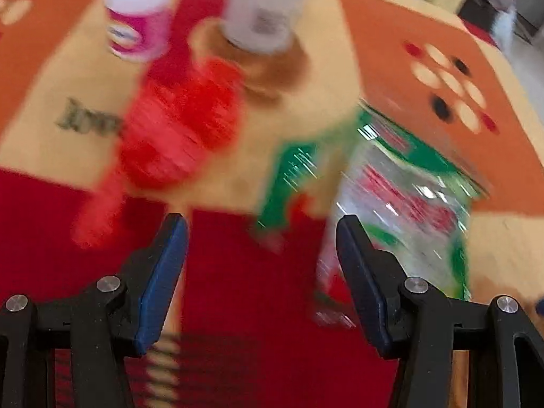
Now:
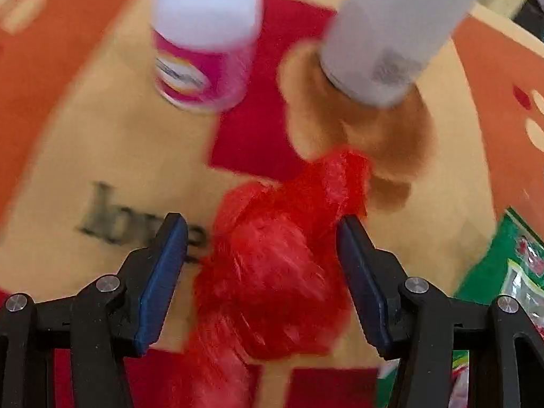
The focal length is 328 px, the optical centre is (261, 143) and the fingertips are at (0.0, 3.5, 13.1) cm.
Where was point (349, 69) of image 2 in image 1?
[238, 29]
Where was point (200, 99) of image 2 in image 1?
[136, 49]
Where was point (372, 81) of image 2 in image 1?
[254, 33]
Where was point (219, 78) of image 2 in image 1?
[146, 34]
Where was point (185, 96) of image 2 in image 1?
[126, 49]
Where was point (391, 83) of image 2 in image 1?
[269, 34]
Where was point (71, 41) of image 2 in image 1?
[52, 26]
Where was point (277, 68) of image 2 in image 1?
[188, 33]
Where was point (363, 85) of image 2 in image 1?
[248, 37]
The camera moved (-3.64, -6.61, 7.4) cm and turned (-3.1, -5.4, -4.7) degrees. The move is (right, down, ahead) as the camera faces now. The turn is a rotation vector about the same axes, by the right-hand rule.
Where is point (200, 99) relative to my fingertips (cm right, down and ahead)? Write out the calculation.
Same point in image 1: (136, 49)
Lens distortion: too large to triangulate
Estimated depth ≈ 14.8 cm
Right of the camera = (x − centre x) × depth / focal length = (200 − 261) × 14.8 / 328 = -2.8 cm
Down from the camera = (y − centre y) × depth / focal length = (99 − 143) × 14.8 / 328 = -2.0 cm
Offset = (right, down, depth) − fingertips = (-2.8, -2.0, 14.8) − (0.0, 3.5, 13.1) = (-2.8, -5.5, 1.7) cm
Is that point where the fingertips would close? no
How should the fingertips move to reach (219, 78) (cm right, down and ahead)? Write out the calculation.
Same point in image 1: (146, 34)
Lens distortion: too large to triangulate
Estimated depth ≈ 13.9 cm
Right of the camera = (x − centre x) × depth / focal length = (219 − 261) × 13.9 / 328 = -1.8 cm
Down from the camera = (y − centre y) × depth / focal length = (78 − 143) × 13.9 / 328 = -2.8 cm
Offset = (right, down, depth) − fingertips = (-1.8, -2.8, 13.9) − (0.0, 3.5, 13.1) = (-1.8, -6.3, 0.8) cm
Is that point where the fingertips would close? no
